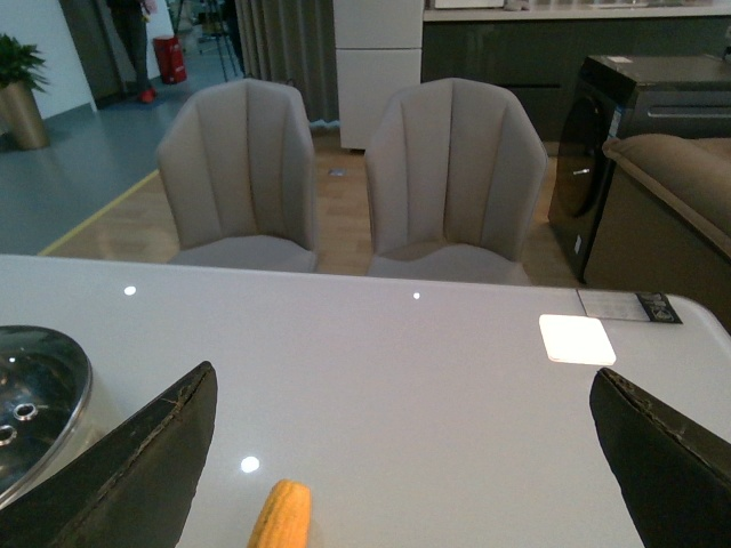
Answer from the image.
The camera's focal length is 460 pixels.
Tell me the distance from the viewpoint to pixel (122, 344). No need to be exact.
It's about 64 centimetres away.

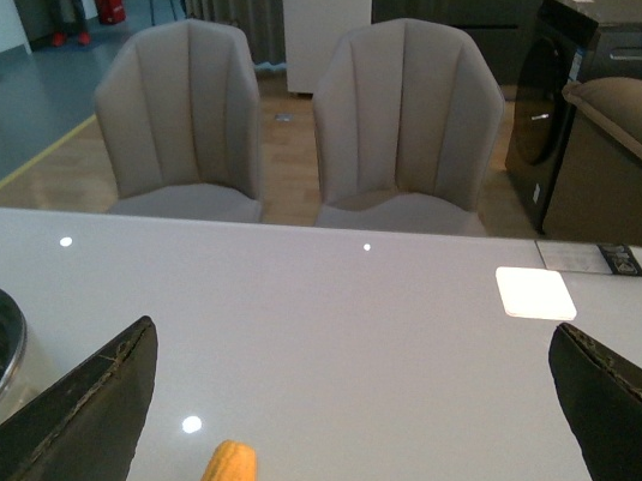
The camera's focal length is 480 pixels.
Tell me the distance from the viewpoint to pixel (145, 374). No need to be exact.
It's about 9 centimetres away.

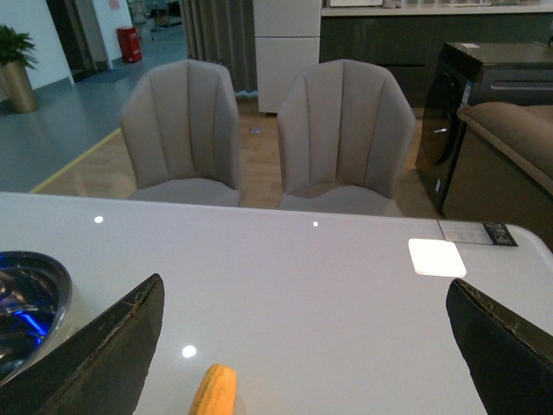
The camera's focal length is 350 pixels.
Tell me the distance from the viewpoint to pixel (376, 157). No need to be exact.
It's about 117 centimetres away.

